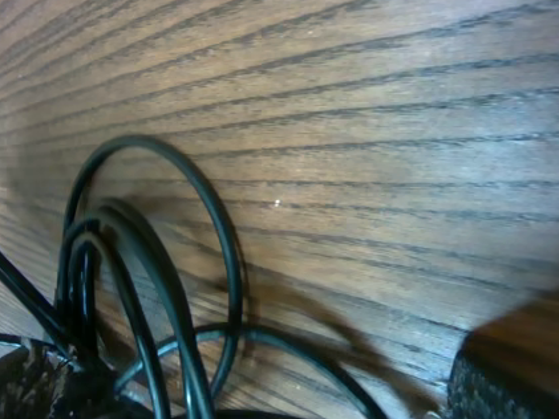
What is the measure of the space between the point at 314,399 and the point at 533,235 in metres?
0.077

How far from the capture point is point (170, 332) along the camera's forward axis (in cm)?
15.8

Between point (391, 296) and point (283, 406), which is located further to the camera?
point (283, 406)

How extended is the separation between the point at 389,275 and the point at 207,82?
73 millimetres

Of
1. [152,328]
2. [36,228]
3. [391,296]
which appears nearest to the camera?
[391,296]

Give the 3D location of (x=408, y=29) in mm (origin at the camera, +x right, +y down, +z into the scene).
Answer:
(27, -37, 90)

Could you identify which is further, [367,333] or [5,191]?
[5,191]

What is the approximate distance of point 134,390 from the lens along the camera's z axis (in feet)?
0.557

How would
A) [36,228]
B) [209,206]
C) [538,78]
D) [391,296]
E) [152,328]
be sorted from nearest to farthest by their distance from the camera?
[538,78] → [391,296] → [209,206] → [152,328] → [36,228]

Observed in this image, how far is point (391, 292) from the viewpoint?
10.6 centimetres

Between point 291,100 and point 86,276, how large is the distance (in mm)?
123

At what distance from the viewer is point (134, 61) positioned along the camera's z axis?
0.140 metres

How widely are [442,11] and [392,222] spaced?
0.148 feet

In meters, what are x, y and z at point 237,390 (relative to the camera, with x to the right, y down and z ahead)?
(-0.015, 0.062, 0.146)

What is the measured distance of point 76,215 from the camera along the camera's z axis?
0.594 feet

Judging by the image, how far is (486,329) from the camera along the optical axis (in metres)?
0.095

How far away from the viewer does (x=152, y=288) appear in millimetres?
160

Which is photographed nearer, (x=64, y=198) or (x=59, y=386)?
(x=59, y=386)

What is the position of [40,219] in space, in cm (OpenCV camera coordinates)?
(-11.6, 0.5, 20.2)

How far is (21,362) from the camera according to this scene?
0.077 metres

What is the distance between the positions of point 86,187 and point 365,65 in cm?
12.6

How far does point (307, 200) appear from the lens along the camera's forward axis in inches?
4.47
